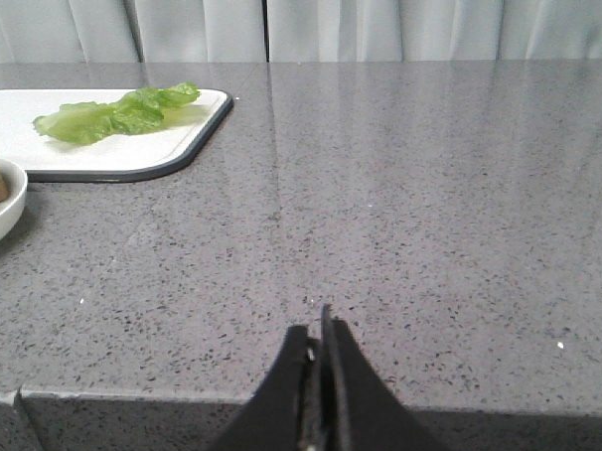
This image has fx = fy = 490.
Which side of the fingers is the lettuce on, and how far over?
Just about 7.1 inches to the left.
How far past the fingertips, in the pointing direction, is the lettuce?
14.2 inches in the pointing direction.
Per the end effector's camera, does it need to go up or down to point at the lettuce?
Up, in the camera frame.
